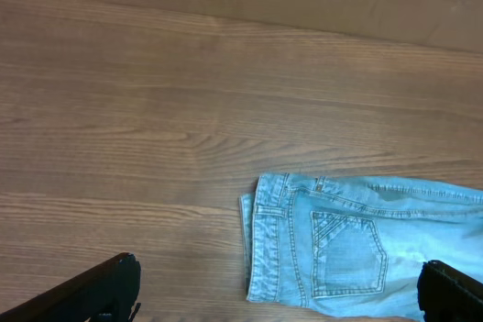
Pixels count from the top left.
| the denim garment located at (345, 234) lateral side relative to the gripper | right |
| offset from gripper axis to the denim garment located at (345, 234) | right: 102 millimeters, then down: 237 millimeters |
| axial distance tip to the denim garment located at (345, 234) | 310 millimeters |
